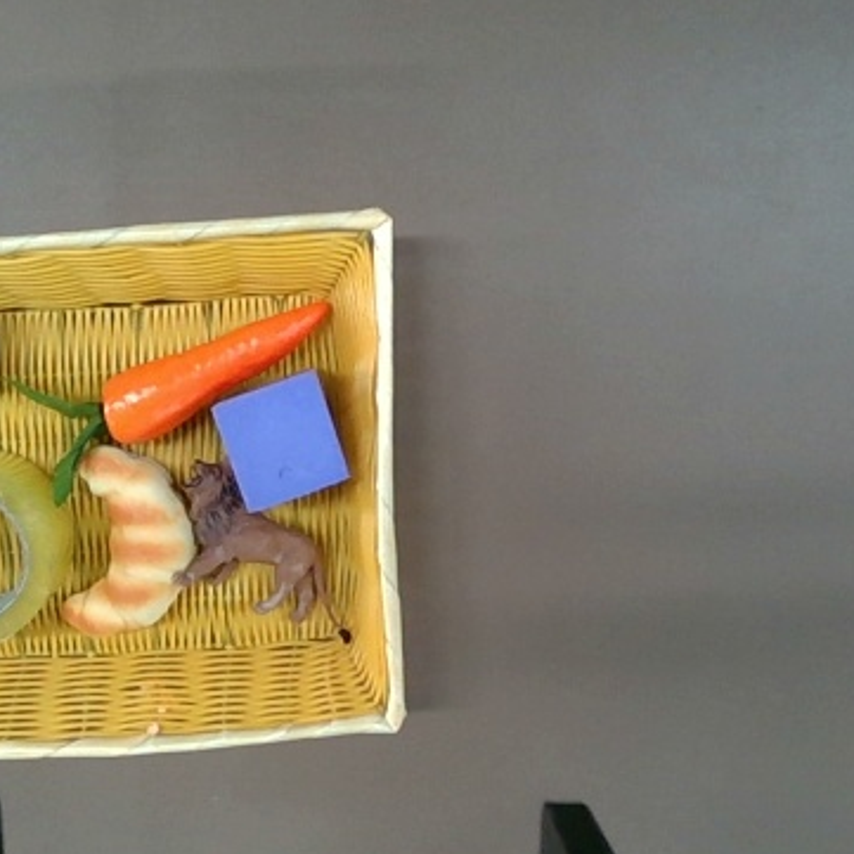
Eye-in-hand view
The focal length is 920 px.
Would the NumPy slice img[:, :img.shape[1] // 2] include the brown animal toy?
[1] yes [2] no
1
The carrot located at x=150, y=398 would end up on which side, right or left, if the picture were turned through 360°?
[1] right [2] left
2
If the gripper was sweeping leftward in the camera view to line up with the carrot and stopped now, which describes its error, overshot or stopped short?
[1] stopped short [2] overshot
1
